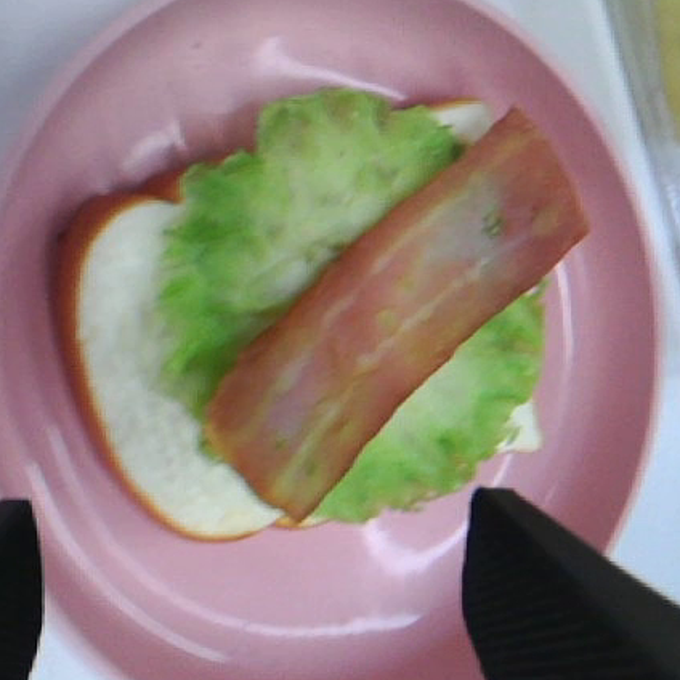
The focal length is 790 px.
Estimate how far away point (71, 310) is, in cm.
18.7
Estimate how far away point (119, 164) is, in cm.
19.6
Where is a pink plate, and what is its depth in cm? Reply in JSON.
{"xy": [311, 634], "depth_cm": 23.7}
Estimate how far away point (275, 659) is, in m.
0.230
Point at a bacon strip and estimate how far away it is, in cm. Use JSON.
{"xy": [311, 388], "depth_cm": 20.2}
